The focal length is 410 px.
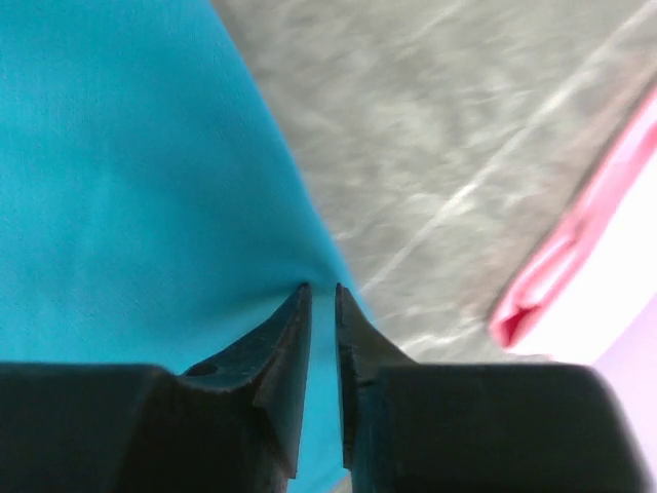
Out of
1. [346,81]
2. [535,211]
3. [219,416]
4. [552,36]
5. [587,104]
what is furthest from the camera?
[535,211]

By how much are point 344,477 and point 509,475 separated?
25.4 cm

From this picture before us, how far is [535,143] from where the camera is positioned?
0.646 feet

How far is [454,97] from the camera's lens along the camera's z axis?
0.499 feet

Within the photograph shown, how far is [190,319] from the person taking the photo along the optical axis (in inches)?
5.29

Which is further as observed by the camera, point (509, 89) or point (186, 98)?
point (509, 89)

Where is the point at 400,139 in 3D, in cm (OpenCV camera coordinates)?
(2.4, -3.9, 14.8)

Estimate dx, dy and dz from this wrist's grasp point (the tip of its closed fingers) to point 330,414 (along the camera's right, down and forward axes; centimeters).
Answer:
(0.2, 6.8, 5.5)

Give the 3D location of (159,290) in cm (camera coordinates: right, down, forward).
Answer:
(-5.4, 1.4, 12.3)

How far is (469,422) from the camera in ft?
0.101

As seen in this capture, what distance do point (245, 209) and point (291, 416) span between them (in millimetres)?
62

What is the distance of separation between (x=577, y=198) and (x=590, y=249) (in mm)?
33

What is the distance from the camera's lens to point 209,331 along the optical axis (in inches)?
5.53

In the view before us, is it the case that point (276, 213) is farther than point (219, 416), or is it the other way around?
point (276, 213)

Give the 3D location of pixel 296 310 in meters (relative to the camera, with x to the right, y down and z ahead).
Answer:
(-0.012, 0.020, 0.120)

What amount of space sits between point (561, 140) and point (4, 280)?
236mm

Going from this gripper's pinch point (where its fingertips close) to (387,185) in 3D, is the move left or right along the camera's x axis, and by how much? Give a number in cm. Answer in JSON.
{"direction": "right", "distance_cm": 2.5}

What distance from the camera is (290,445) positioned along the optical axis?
0.112 meters

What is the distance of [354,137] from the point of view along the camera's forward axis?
13.6 centimetres

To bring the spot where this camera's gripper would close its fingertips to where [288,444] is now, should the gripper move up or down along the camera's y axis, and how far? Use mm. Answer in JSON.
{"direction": "down", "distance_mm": 36}

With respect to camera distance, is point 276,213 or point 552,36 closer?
point 276,213

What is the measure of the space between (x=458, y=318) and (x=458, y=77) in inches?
5.85

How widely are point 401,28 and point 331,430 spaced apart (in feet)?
0.620

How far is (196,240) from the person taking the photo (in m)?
0.121

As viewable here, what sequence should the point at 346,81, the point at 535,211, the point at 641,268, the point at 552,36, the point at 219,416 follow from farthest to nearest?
the point at 641,268, the point at 535,211, the point at 552,36, the point at 346,81, the point at 219,416

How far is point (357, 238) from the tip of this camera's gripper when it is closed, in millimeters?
28

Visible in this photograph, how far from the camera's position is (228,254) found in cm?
12.9
